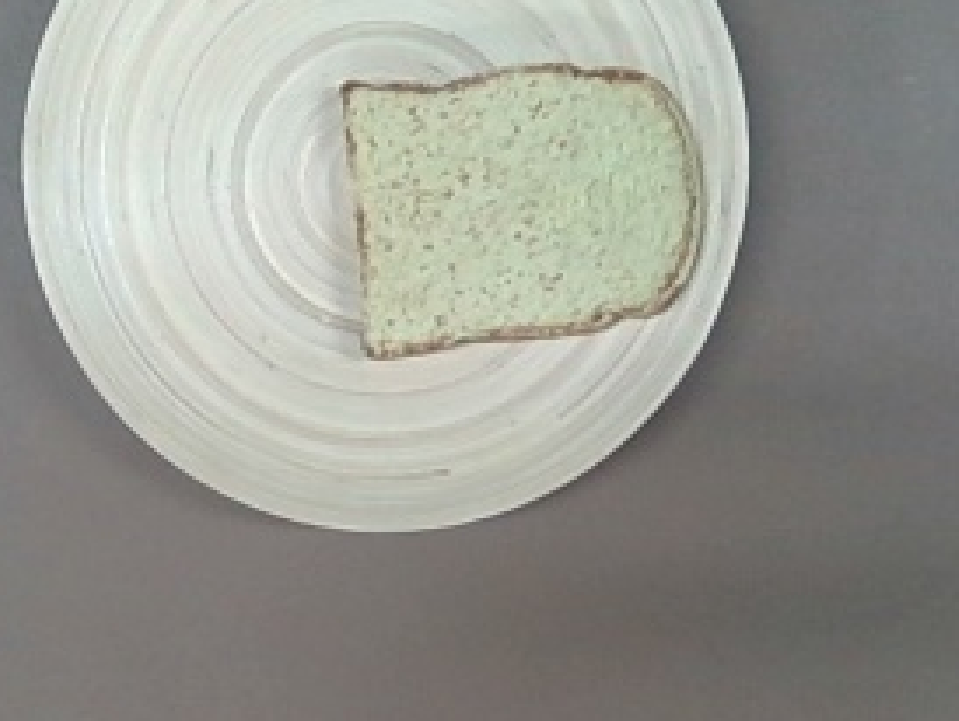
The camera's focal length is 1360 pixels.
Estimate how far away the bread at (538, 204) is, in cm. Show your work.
Physical span ≈ 14.2 cm
Edge pixels: (360, 221), (701, 189)
Span in pixels = √((701 - 360)² + (221 - 189)²) = 342 px
Depth = focal length × physical span / span in pixels = 1360 × 14.2 / 342 = 56.5 cm
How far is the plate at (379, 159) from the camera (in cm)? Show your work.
Physical span ≈ 30.0 cm
Edge pixels: (26, 159), (747, 159)
Span in pixels = 747 - 26 = 721 px
Depth = focal length × physical span / span in pixels = 1360 × 30.0 / 721 = 56.6 cm
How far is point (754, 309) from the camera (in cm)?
61.0
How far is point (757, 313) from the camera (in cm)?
61.0
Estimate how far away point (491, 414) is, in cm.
59.4
